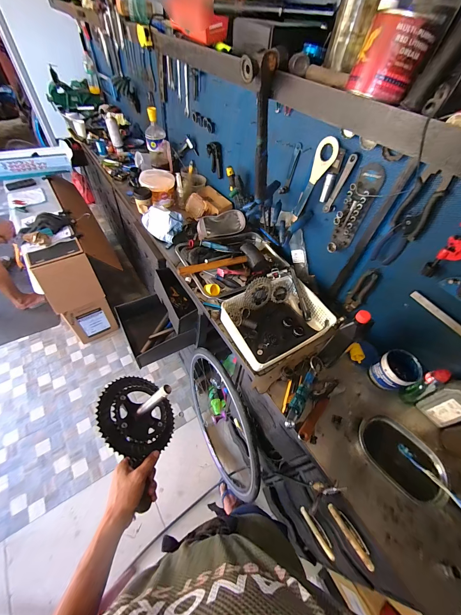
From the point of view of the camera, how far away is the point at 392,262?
2.214 ft

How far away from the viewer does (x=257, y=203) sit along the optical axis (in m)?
0.771

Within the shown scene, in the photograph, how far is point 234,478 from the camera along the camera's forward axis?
3.889ft

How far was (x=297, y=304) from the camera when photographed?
0.918m

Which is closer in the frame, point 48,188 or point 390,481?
point 390,481

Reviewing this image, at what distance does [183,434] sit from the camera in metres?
1.385

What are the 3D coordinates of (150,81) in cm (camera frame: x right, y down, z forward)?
(-45.1, -127.8, 136.6)

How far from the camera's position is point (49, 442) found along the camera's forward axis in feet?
4.262

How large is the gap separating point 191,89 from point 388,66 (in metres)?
1.045

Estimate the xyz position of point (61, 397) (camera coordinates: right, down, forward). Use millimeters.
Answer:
(-1005, 534, 1449)

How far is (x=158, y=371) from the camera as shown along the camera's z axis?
1612 mm

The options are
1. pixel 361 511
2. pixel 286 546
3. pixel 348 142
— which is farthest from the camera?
pixel 348 142

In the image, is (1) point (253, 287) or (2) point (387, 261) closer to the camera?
(2) point (387, 261)

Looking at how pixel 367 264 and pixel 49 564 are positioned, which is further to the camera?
pixel 49 564

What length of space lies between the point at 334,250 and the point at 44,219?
1.417 metres

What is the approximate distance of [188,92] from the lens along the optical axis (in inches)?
44.20

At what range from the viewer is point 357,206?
671mm

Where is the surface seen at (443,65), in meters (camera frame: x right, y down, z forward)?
(0.313, -0.356, 0.357)

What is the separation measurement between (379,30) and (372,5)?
6.73 inches

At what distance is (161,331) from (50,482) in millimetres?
909

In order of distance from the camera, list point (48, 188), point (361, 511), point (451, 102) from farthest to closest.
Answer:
point (48, 188), point (361, 511), point (451, 102)

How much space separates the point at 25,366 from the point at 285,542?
1.756m

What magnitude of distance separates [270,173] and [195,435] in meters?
1.364
